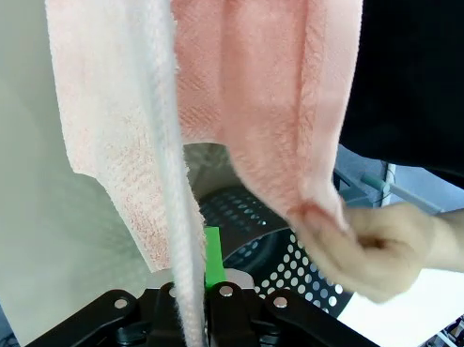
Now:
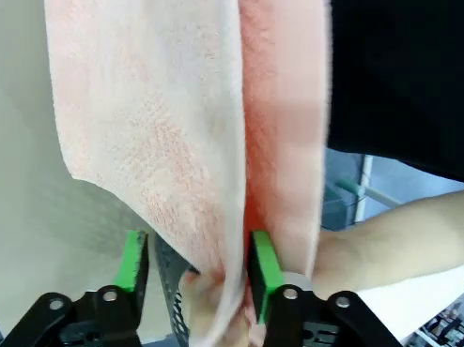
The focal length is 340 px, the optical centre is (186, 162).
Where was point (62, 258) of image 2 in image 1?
[76, 258]
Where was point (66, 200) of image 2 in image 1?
[80, 198]
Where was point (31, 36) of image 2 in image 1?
[42, 25]
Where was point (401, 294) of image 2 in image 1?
[425, 298]
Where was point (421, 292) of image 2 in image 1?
[444, 295]
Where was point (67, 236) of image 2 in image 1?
[81, 236]
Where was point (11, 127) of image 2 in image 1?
[22, 121]
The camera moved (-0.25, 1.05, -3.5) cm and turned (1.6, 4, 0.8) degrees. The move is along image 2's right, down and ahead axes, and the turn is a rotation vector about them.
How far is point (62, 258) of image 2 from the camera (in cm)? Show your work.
In image 1: (76, 258)
Lens distortion: too large to triangulate
Depth by eye ≈ 53.0 cm
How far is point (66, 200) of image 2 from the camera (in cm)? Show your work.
In image 1: (80, 198)
Lens distortion: too large to triangulate
Depth by eye ≈ 50.6 cm
